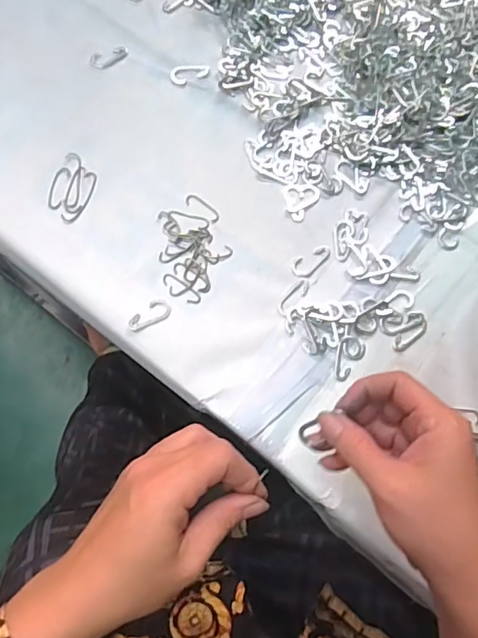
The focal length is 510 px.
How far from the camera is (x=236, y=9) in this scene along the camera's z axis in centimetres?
51.4

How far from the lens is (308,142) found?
0.469 m

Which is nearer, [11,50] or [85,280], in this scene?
[85,280]

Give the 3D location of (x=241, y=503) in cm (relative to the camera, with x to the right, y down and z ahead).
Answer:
(0.2, 10.6, 29.5)

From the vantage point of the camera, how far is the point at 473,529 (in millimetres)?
255

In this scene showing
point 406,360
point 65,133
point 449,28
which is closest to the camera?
point 406,360

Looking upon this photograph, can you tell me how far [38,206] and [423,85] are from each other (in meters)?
0.366

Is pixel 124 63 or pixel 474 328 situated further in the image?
pixel 124 63

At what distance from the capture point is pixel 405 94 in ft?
1.537

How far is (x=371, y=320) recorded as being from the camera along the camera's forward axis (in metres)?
0.421

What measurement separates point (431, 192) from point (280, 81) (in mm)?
180

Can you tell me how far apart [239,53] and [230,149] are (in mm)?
109

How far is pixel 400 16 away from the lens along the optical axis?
52.4cm

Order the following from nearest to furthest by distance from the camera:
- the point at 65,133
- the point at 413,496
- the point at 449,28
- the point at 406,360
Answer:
the point at 413,496 < the point at 406,360 < the point at 65,133 < the point at 449,28

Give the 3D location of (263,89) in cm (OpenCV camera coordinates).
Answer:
(2.3, -21.9, 49.0)

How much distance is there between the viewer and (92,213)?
1.467 feet

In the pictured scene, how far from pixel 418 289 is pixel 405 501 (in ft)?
0.711

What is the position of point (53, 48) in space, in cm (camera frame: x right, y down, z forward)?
(-18.2, -26.6, 50.4)

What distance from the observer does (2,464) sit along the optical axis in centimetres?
118.1

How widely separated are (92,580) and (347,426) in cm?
15.7

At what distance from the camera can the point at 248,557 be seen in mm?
468

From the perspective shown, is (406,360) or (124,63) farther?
(124,63)

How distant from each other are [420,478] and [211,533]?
0.116 m
